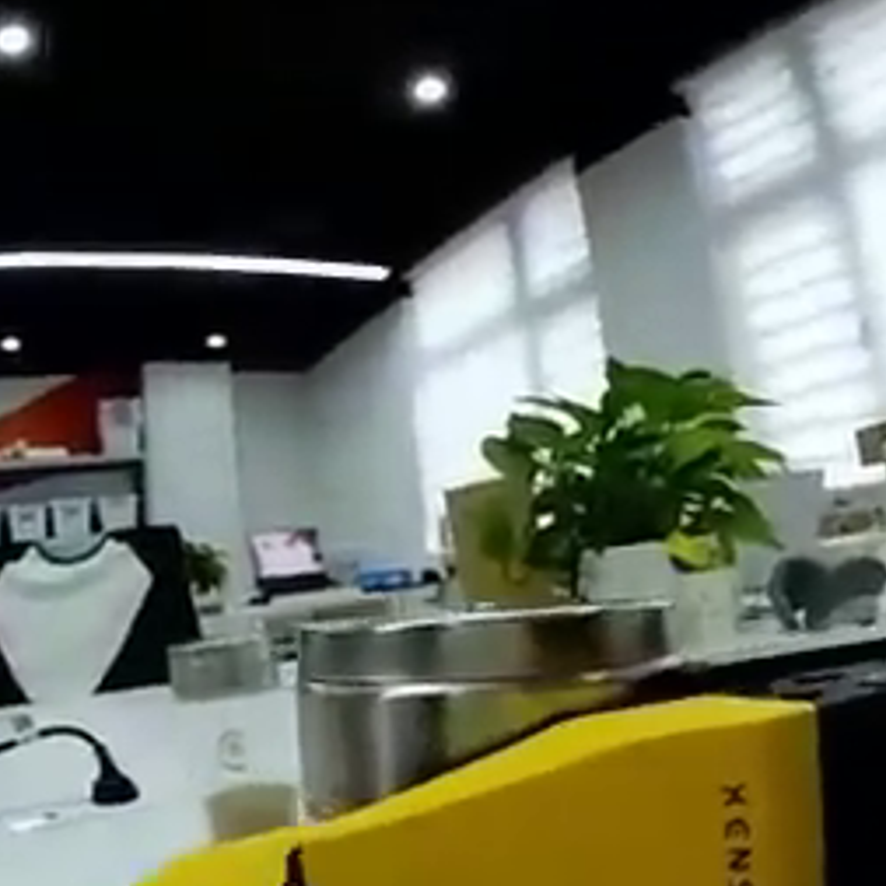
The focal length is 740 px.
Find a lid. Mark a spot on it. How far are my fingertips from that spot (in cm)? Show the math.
Where the fingertips would meet: pixel (502, 795), depth ≈ 12.4 cm
Lid: pixel (551, 642), depth ≈ 8.5 cm
Forward = object depth - fingertip depth = 8.5 - 12.4 = -3.9 cm
Right of the fingertips ≈ 0.7 cm
Down from the fingertips ≈ -3.5 cm
Total distance = √(forward² + right² + down²) = √((-3.9)² + 0.7² + (-3.5)²) = 5.3 cm
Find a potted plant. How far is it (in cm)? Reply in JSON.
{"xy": [628, 502], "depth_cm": 87.6}
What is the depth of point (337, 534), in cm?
548.5
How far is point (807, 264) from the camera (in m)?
2.378
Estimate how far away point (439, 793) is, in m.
0.061
